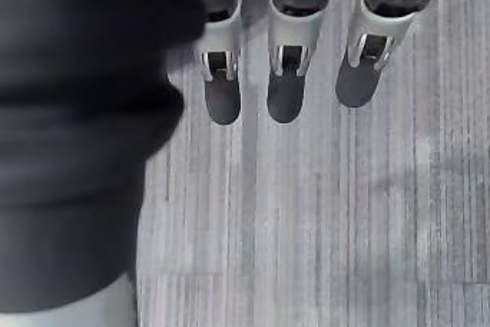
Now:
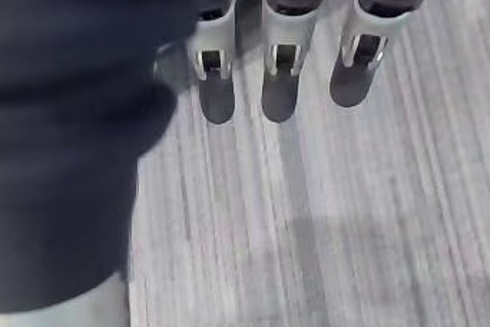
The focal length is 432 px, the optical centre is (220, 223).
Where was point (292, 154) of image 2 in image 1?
[249, 143]
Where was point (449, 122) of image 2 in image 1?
[369, 131]
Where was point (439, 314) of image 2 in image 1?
[329, 292]
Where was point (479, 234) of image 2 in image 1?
[371, 232]
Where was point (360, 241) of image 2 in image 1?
[285, 225]
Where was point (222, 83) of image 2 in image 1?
on the gripper
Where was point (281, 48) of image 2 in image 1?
on the gripper
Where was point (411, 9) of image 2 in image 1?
on the gripper
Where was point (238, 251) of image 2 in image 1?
[199, 220]
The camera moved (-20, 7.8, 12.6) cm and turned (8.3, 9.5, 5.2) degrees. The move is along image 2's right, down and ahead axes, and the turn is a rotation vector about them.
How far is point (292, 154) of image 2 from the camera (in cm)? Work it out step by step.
Match in image 1: (249, 143)
Lens distortion: small
With the camera's turn undone = (249, 143) rotated by (-8.3, -9.5, -5.2) degrees = (173, 207)
Disparity in x = 173 - 292 = -119 px
Pixels from centre = 173 - 220 = -47 px
Depth = (focal length · move right - pixels from centre · move ahead) / disparity = (432 · (-20) - (-47) · 12.6) / (-119) = (-8640 - (-592.2)) / (-119) = -8047.8 / (-119) = 67.6 cm
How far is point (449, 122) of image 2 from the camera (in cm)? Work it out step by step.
Match in image 1: (369, 131)
Lens distortion: small
With the camera's turn undone = (369, 131) rotated by (-8.3, -9.5, -5.2) degrees = (285, 188)
Disparity in x = 285 - 449 = -164 px
Pixels from centre = 285 - 220 = 65 px
Depth = (focal length · move right - pixels from centre · move ahead) / disparity = (432 · (-20) - 65 · 12.6) / (-164) = (-8640 - 819) / (-164) = -9459 / (-164) = 57.7 cm
